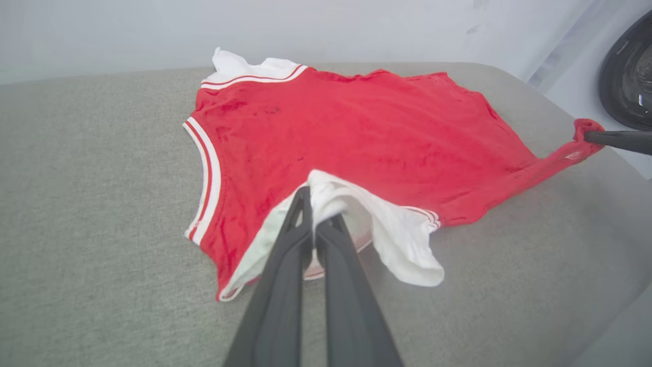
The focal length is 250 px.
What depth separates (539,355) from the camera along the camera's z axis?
20.8 cm

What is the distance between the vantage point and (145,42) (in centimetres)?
47.5

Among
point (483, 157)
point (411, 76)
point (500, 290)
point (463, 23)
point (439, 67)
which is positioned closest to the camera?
point (500, 290)

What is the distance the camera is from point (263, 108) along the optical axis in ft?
1.031

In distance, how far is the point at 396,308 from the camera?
7.98 inches

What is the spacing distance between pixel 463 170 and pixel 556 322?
175mm

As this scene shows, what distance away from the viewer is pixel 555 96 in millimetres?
987

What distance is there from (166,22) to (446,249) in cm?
60.5

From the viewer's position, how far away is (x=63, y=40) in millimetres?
423

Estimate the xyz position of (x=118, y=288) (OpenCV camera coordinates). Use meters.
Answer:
(-0.148, 0.081, 0.171)

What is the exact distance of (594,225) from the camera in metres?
0.311

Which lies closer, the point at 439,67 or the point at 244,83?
the point at 244,83

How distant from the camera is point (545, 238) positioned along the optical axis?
0.277 meters

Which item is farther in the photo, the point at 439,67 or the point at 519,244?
the point at 439,67

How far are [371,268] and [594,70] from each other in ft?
4.083

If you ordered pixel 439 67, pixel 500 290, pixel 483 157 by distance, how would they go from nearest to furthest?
pixel 500 290 → pixel 483 157 → pixel 439 67

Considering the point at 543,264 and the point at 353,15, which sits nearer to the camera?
the point at 543,264

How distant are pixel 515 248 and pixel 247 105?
0.347m

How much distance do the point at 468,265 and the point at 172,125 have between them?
1.131ft

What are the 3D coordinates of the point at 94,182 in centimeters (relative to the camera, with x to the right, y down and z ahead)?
(-21.0, 0.7, 21.7)

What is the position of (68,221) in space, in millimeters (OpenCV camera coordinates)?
(-210, 38, 192)

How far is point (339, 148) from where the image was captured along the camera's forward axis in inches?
11.49

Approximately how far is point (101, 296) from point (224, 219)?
0.096m
